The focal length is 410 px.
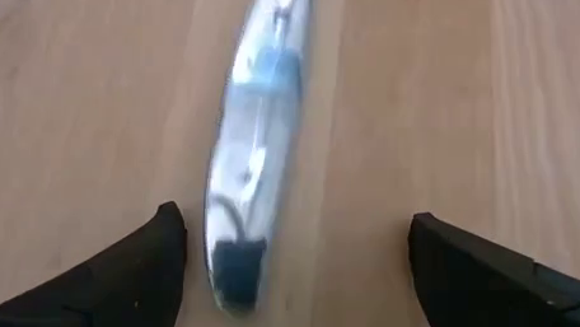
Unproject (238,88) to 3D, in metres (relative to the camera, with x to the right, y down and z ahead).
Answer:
(-0.013, -0.018, 0.099)

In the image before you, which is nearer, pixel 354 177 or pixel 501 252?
pixel 501 252

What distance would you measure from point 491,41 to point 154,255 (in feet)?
0.347

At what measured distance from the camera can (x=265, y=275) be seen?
0.098 meters

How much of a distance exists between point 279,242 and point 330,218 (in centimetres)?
1.4

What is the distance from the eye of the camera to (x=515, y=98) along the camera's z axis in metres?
0.114

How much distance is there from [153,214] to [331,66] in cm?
6.1

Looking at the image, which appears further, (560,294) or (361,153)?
(361,153)

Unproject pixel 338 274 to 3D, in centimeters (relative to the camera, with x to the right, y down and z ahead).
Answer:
(1.1, 2.6, 9.9)

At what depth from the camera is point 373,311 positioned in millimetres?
98

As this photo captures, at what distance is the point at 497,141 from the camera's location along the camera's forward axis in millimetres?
110

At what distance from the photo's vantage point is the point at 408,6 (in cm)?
11.9

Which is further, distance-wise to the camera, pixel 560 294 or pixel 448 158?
pixel 448 158

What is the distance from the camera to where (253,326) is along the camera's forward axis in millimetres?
95

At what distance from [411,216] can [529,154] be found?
0.119 ft

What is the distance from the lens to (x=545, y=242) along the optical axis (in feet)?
0.342

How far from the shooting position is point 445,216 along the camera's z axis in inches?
4.11

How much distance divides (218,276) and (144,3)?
7.8 cm

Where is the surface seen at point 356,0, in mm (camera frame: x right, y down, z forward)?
(19, -47, 119)

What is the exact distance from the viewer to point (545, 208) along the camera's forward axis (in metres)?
0.107
